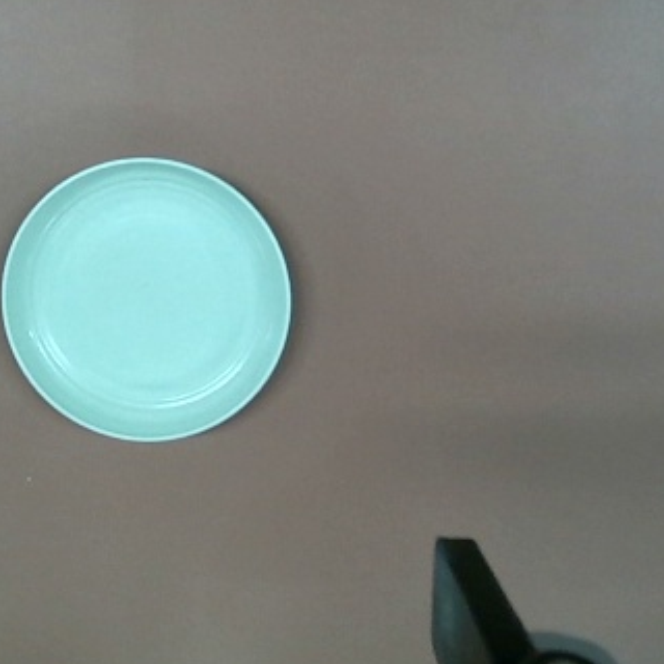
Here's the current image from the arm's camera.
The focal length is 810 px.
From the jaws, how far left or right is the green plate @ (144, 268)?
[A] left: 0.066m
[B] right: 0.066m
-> [A]
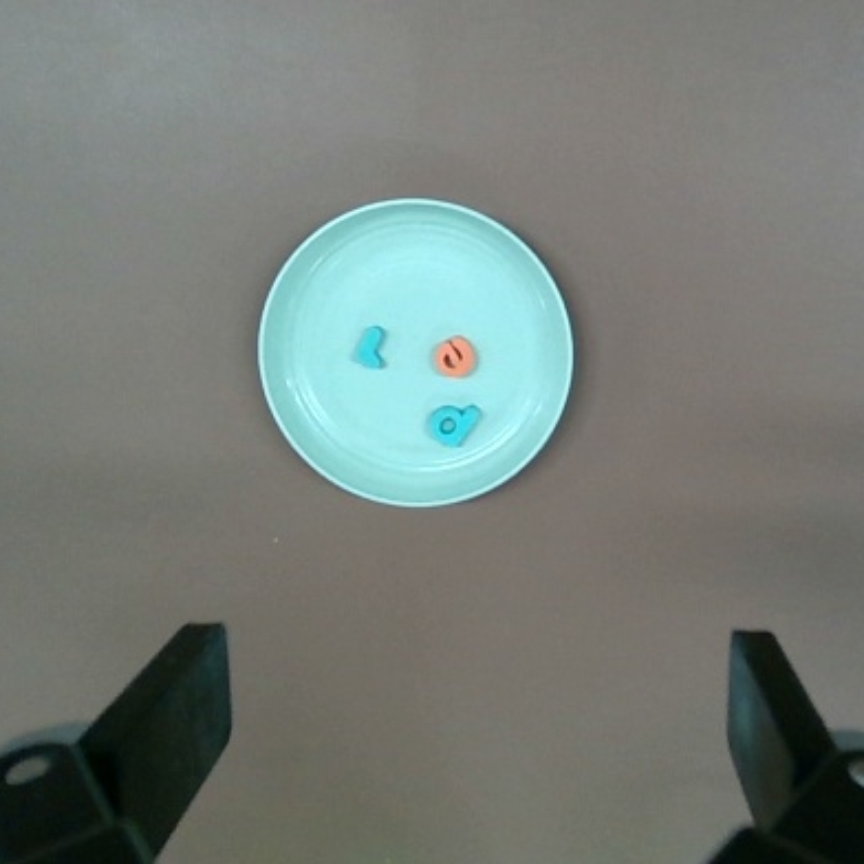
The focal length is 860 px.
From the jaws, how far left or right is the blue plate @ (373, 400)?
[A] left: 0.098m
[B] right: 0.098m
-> [A]
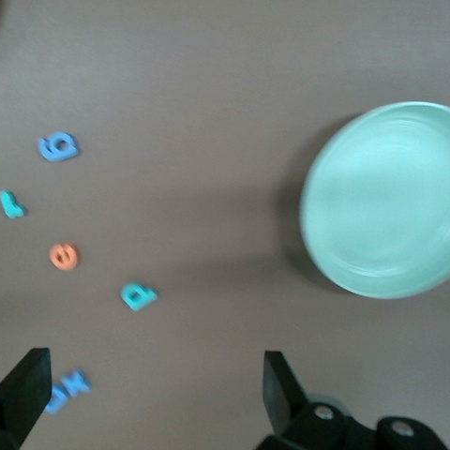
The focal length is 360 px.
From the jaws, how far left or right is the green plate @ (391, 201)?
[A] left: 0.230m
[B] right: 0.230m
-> [B]
